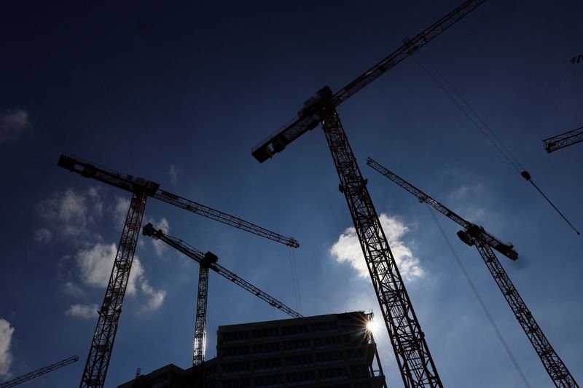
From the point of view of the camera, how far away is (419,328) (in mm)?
27453

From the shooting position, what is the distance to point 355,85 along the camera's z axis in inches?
1791

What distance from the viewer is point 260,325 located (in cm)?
7012

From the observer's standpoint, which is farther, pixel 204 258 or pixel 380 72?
pixel 204 258

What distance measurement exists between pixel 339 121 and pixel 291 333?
44.6 meters

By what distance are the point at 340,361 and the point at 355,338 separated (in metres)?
5.34

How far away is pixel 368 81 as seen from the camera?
46.2m

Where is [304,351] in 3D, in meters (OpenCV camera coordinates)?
(2.45, 28.80, 65.38)

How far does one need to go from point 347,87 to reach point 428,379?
3333cm

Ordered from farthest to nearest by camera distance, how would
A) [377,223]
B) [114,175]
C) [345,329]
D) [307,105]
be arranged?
[345,329]
[114,175]
[307,105]
[377,223]

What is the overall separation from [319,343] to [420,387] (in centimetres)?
4381

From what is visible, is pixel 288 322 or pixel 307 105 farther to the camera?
pixel 288 322

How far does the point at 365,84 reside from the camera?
46.1 m

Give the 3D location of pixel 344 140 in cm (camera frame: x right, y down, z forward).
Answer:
(590, -594, 4009)

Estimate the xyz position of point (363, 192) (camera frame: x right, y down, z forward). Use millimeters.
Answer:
(7142, -145, 35719)

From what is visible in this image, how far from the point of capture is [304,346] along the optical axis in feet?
218

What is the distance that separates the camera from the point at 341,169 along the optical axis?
38.1 meters

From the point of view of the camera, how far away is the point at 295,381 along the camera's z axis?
6206 cm

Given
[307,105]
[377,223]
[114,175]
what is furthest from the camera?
[114,175]

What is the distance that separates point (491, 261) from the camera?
226 ft

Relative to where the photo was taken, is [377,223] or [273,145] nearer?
[377,223]

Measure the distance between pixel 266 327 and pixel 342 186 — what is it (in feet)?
144

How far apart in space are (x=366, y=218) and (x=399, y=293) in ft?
25.2
